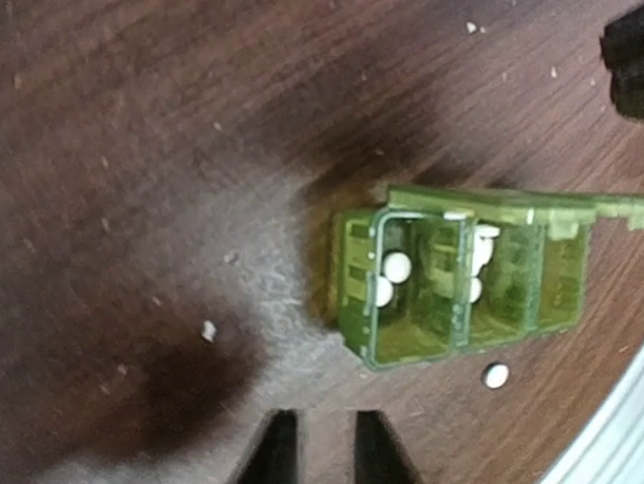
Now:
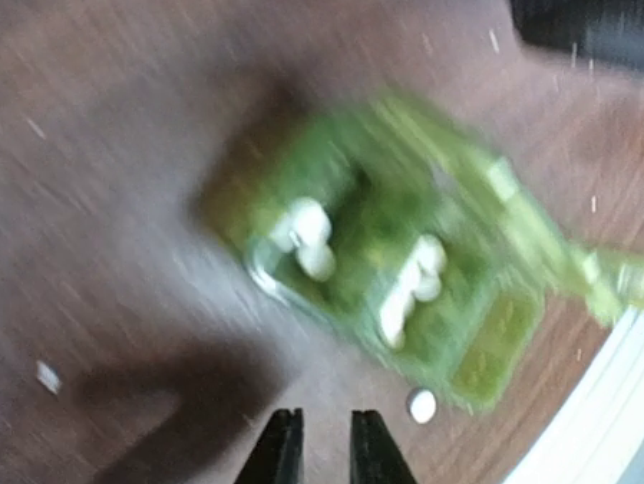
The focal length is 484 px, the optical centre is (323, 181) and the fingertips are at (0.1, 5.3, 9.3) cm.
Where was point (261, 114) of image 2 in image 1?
[382, 120]
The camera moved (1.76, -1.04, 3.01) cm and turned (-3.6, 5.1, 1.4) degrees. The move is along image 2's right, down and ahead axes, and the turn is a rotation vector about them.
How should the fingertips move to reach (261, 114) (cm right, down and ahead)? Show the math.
Same point in image 1: (382, 120)
Lens distortion: small
Corrected for the turn = (382, 120) rotated by (3.6, -5.1, -1.4) degrees = (337, 88)
Parallax in x = 337 - 261 = 76 px
Pixels from centre = 337 - 323 = 14 px
Depth = (focal length * move right - pixels from centre * move ahead) / parallax = (484 * 1.76 - 14 * 3.01) / 76 = (851.84 - 42.14) / 76 = 809.7 / 76 = 10.7 cm
Right of the camera = (x - centre x) * depth / focal length = (261 - 323) * 10.7 / 484 = -1.4 cm
Down from the camera = (y - centre y) * depth / focal length = (114 - 181) * 10.7 / 484 = -1.5 cm
From the fingertips = (right, down, depth) - fingertips = (-1.4, -1.5, 10.7) - (0.1, 5.3, 9.3) = (-1.5, -6.8, 1.4) cm
Is that point where the fingertips would close? no
